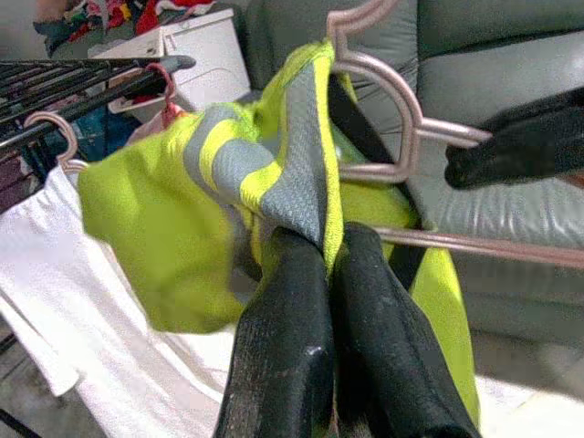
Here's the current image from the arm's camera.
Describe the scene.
Black gripper fingers hold a bright yellow-green garment with grey stripes, next to a pinkish hanger. A white garment hangs from a dark rack on the left, and a grey-green sofa stands behind. More clothes and a white box-like object are in the background.
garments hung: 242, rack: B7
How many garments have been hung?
242 garments have been hung.
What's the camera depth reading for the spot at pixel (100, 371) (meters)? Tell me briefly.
The distance from the camera to the spot at pixel (100, 371) is 0.643 meters.
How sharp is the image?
It is somewhat grainy and soft, with some blur on the garment.
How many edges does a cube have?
Twelve edges
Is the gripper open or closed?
Closed, pinching fabric
